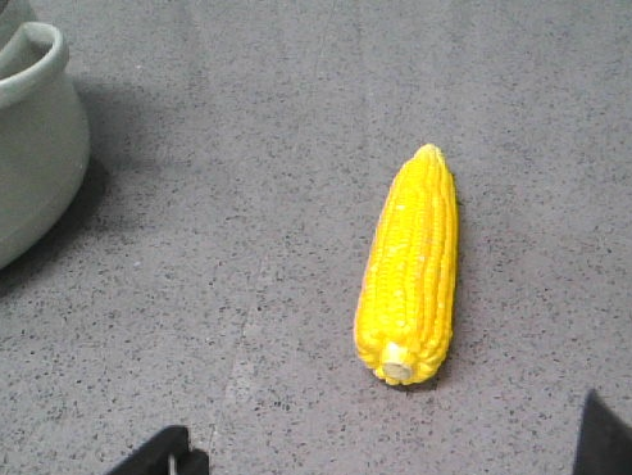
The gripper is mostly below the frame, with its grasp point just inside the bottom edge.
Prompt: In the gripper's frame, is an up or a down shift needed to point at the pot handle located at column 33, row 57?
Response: Up.

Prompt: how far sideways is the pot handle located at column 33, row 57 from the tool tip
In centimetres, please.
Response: 19.4 centimetres to the left.

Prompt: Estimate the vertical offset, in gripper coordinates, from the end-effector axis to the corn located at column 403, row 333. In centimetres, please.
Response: 5.4 centimetres down.

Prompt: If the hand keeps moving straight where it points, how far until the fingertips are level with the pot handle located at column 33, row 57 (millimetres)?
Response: 276 millimetres.

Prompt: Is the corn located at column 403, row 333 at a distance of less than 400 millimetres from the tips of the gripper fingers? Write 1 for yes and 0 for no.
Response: 1

